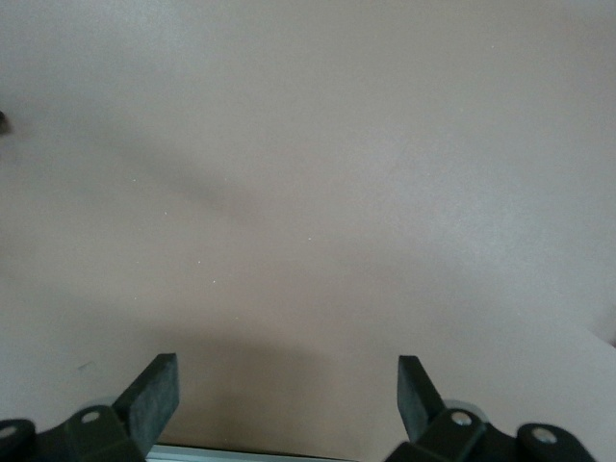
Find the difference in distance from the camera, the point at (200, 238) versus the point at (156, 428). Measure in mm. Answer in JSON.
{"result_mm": 248}

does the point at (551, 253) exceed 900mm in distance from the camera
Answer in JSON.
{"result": false}

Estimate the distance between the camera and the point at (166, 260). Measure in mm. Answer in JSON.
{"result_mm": 383}

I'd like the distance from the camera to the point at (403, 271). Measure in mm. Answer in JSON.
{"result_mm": 402}

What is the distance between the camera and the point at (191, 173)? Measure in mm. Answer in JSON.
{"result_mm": 362}

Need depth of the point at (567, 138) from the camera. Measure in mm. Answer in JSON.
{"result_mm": 376}

